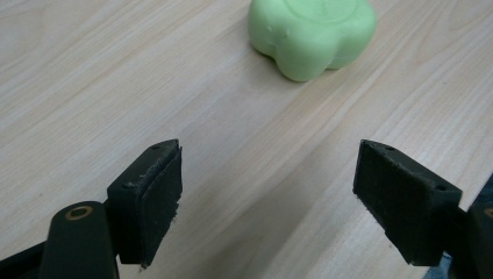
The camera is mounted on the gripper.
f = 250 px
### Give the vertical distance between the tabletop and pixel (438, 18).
0 millimeters

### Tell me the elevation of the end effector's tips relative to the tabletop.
21 millimeters

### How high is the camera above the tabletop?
130 millimeters

